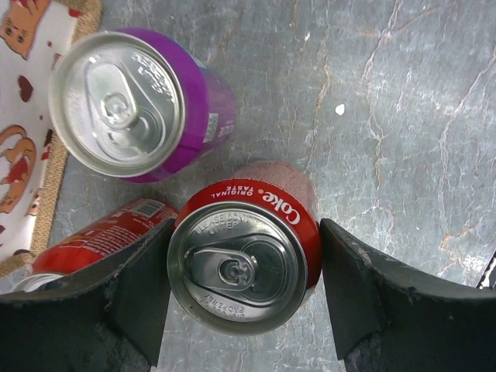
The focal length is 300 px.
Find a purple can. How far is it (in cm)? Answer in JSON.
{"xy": [144, 101], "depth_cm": 11.4}
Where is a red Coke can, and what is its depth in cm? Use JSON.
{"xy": [248, 264], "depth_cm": 11.1}
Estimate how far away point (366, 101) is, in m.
0.214
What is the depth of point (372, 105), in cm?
21.5
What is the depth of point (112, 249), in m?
0.154
